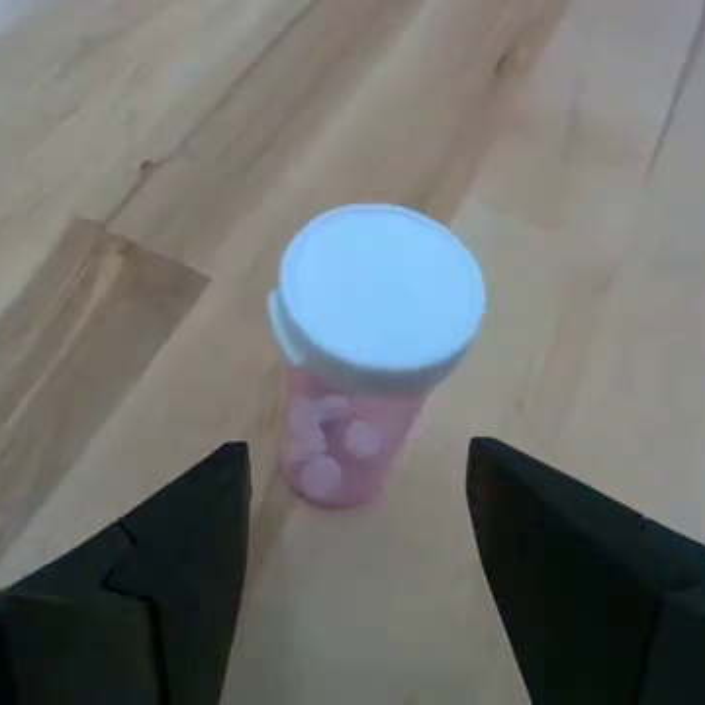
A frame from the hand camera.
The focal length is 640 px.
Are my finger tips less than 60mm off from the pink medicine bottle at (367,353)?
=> Yes
